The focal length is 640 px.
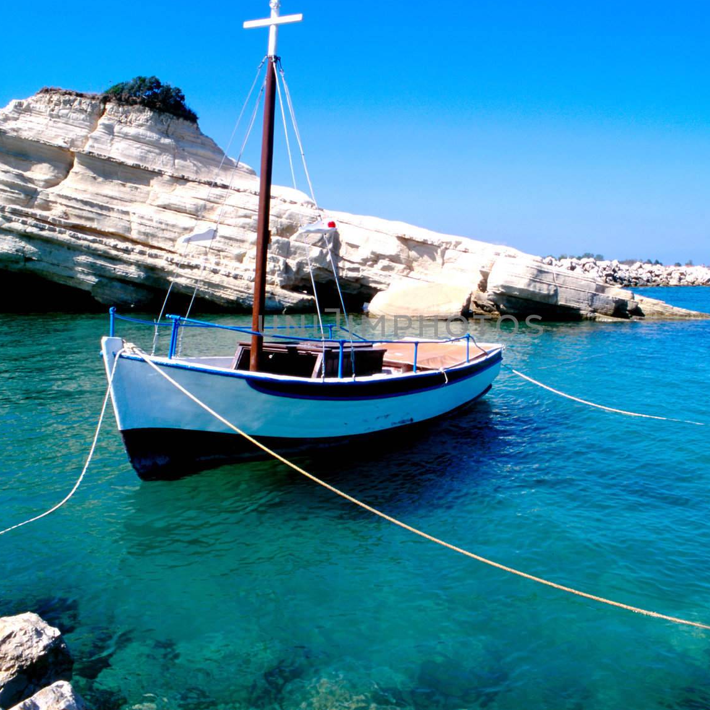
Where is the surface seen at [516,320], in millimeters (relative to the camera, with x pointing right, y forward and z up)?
(9835, 38613, 2102)

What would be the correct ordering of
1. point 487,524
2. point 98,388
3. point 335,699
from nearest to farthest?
point 335,699
point 487,524
point 98,388

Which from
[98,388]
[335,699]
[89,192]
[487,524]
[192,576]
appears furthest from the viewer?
[89,192]

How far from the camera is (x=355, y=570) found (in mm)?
8601

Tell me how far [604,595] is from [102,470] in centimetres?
883

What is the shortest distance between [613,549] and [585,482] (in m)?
2.75

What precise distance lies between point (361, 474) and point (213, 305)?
26.8 meters

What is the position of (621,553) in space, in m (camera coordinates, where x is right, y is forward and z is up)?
(3.72, 8.90, -2.77)

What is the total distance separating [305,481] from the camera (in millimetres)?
11642

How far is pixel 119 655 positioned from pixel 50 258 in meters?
30.8

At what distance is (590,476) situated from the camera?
12.0m

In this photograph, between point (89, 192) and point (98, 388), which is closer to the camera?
point (98, 388)

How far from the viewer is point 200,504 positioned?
10.7 meters

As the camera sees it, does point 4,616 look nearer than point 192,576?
Yes

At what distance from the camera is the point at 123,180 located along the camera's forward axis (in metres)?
36.1

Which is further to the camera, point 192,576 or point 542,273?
point 542,273

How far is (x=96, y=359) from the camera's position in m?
21.9

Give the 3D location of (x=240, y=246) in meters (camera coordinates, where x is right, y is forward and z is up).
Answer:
(-6.29, 35.85, 6.03)

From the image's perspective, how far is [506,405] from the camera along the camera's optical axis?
17784 millimetres

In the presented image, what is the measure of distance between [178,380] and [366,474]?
3830mm

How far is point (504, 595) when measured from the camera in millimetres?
7899

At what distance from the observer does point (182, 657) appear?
22.5 feet

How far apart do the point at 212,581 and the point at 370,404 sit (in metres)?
5.14
